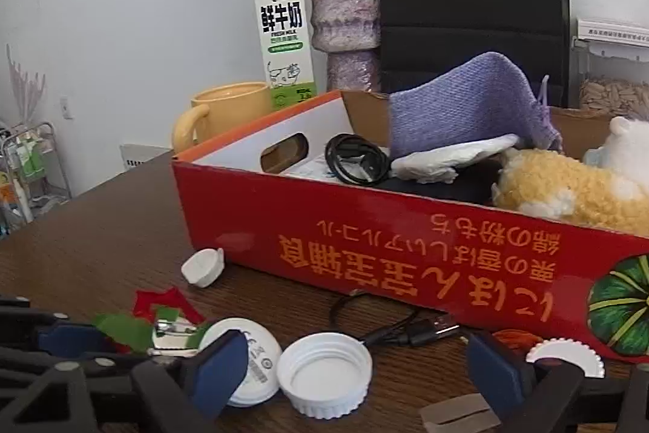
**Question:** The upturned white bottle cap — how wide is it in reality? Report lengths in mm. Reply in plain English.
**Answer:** I'd put it at 41 millimetres.

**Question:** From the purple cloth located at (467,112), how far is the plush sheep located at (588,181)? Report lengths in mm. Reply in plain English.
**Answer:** They're about 92 millimetres apart.

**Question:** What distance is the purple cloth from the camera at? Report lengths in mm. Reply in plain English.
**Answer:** It's about 276 millimetres away.

